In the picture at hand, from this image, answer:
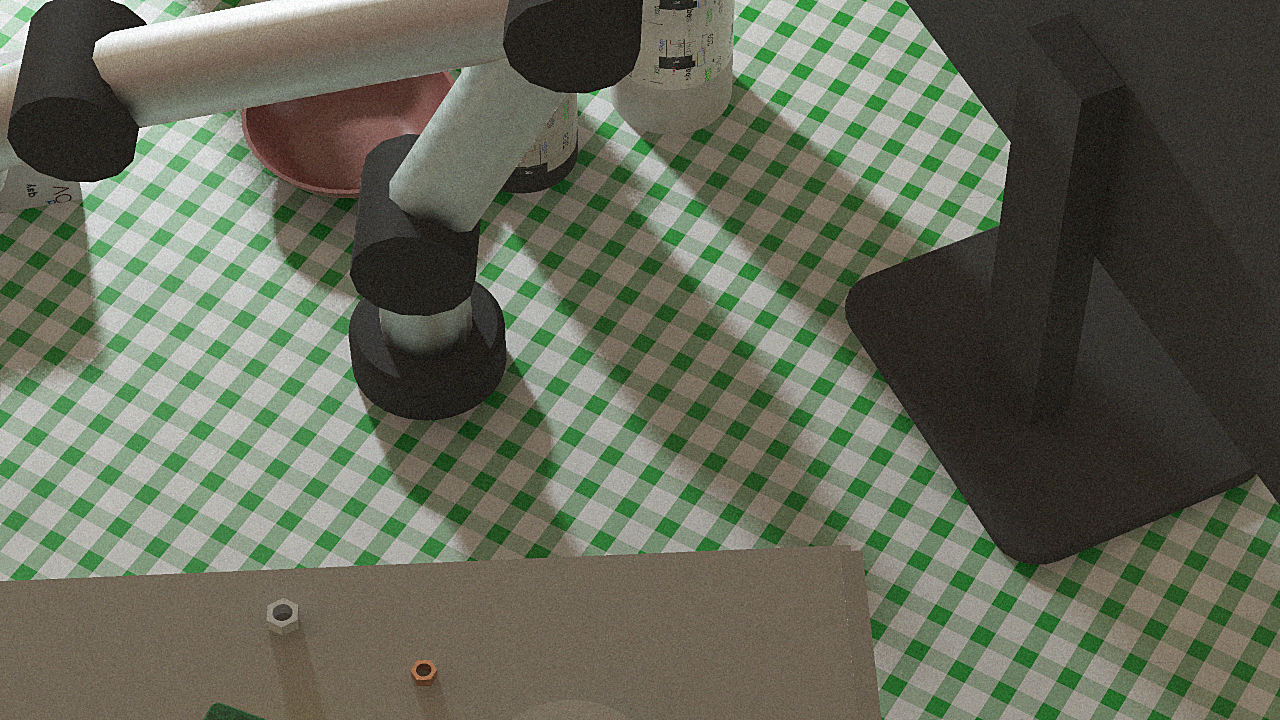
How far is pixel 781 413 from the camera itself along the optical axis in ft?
6.001

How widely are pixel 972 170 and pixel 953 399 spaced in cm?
18.3

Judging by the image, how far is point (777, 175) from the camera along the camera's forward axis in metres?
1.939

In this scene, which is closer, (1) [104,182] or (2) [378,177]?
(2) [378,177]

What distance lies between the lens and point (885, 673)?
172.2cm

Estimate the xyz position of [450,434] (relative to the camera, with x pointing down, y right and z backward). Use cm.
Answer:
(4.2, -10.7, -182.0)

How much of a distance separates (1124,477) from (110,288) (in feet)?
1.961

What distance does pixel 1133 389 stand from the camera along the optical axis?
182.7 cm

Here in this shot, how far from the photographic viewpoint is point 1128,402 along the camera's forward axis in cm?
182.1

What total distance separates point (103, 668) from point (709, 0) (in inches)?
27.25

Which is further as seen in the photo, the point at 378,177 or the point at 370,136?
the point at 370,136

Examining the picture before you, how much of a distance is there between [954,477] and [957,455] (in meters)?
0.013

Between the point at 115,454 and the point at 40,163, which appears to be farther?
the point at 115,454

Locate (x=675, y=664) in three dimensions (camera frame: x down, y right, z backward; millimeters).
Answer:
(126, 15, -1335)

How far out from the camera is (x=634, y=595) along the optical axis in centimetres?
135.6

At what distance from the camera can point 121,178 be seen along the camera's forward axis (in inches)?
76.30

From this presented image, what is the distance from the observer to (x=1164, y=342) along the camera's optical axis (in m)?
1.672

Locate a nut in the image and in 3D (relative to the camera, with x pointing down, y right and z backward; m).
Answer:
[280, 609], at (0.105, -0.151, -1.348)
